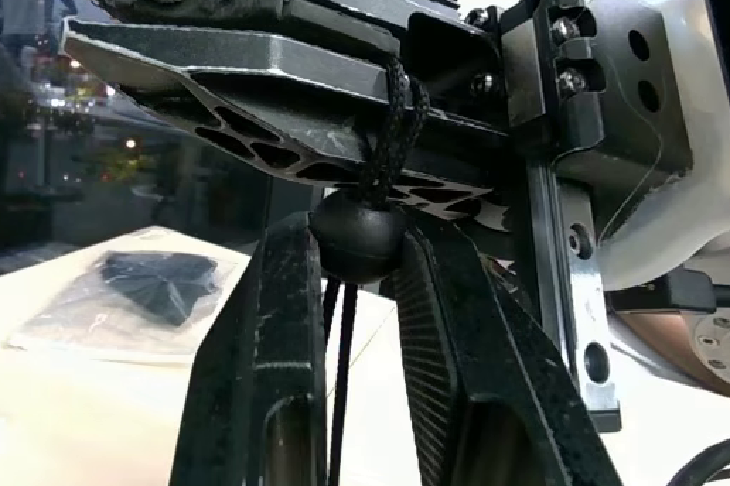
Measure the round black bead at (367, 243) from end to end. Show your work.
Actual size ~ 1.5 cm
Edges: (310, 223), (399, 255)
Size in pixels = sqrt((399 - 310)**2 + (255 - 223)**2) = 95 px
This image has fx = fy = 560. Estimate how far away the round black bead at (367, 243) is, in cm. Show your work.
Distance = focal length * actual size / size in pixels = 560 * 1.5 / 95 = 8.8 cm
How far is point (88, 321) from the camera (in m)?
0.53
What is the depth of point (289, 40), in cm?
8.2
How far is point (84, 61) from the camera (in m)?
0.08
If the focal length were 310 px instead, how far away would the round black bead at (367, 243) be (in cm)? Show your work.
Distance = focal length * actual size / size in pixels = 310 * 1.5 / 95 = 4.9 cm
